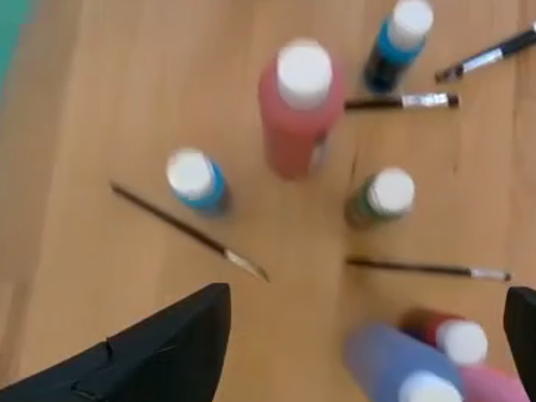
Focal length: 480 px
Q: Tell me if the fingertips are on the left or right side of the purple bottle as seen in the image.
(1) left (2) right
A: (1)
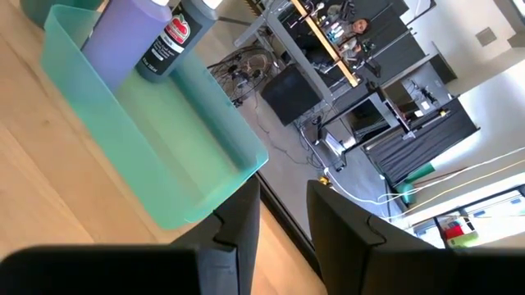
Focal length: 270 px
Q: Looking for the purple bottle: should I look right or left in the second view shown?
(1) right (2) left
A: (2)
